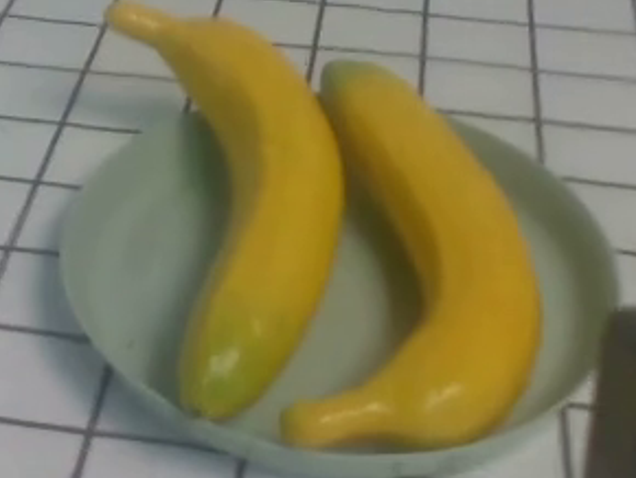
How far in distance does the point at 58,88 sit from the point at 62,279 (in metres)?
0.146

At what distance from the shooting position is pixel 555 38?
2.040ft

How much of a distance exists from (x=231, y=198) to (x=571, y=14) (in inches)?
8.98

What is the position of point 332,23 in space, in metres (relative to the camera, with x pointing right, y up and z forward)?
(0.007, 0.101, 0.619)

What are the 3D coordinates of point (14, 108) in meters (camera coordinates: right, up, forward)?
(-0.126, 0.054, 0.543)

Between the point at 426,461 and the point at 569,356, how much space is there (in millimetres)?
78

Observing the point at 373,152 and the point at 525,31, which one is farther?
the point at 525,31

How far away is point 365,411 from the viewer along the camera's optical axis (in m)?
0.387

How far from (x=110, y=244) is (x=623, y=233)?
0.628 ft

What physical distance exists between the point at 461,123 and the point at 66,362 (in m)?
0.185

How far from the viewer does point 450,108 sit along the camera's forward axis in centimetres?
57.0

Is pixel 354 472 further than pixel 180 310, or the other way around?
pixel 180 310

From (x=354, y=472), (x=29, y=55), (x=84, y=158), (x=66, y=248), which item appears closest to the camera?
(x=354, y=472)

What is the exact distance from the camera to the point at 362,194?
500 mm

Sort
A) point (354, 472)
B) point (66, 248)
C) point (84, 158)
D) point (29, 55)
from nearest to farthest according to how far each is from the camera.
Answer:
point (354, 472) → point (66, 248) → point (84, 158) → point (29, 55)

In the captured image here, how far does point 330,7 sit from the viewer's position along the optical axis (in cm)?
63.1

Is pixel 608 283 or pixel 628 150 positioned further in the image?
pixel 628 150

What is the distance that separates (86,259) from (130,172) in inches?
1.90

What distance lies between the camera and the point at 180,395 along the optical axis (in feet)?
1.316

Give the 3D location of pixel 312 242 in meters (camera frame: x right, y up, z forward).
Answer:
(-0.002, -0.001, 0.432)

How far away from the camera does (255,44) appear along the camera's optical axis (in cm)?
49.9

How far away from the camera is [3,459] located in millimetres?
397

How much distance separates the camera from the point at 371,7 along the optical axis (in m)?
0.634
